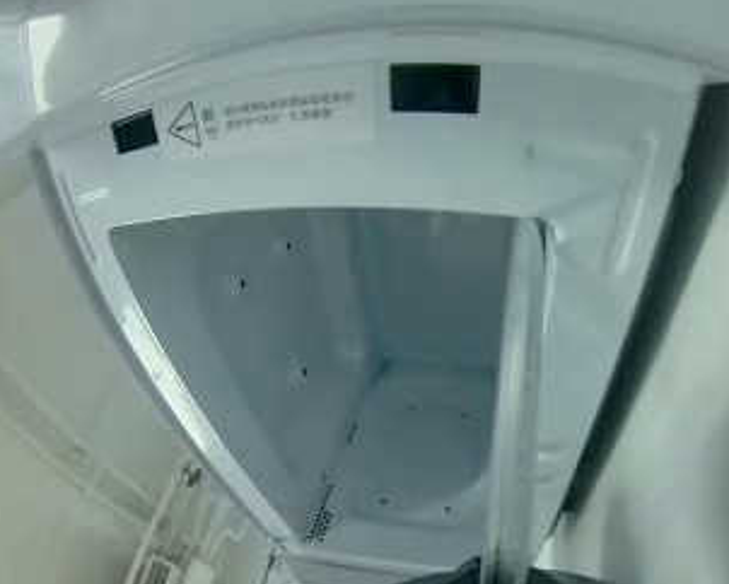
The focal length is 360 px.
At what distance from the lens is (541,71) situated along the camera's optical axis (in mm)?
80

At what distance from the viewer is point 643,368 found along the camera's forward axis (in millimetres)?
118

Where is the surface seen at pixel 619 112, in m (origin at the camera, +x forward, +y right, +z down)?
(0.076, 0.057, -0.049)

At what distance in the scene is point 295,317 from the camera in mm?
334

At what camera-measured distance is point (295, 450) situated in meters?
0.307

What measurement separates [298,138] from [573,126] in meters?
0.074

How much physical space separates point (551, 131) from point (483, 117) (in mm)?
17

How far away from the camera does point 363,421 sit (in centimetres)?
40.7

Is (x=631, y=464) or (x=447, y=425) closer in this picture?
(x=631, y=464)

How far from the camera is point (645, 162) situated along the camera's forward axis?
0.257 ft

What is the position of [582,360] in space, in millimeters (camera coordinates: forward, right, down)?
(110, 74, 21)

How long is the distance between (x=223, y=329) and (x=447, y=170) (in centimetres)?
18.3

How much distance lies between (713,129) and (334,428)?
1.230ft

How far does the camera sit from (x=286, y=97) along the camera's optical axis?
0.107m

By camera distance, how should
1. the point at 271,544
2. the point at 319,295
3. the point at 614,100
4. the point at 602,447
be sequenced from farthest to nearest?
the point at 319,295 > the point at 271,544 > the point at 602,447 > the point at 614,100

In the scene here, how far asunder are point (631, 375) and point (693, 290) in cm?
5.6

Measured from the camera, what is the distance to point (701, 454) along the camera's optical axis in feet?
0.230

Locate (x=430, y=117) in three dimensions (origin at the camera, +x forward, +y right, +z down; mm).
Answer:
(96, 15, -46)

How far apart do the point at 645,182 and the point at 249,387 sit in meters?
0.255

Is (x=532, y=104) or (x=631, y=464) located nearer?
(x=532, y=104)

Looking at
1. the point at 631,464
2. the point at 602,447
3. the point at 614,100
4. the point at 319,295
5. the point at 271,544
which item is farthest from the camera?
the point at 319,295

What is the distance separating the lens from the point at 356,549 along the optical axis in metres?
0.271

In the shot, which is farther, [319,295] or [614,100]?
[319,295]
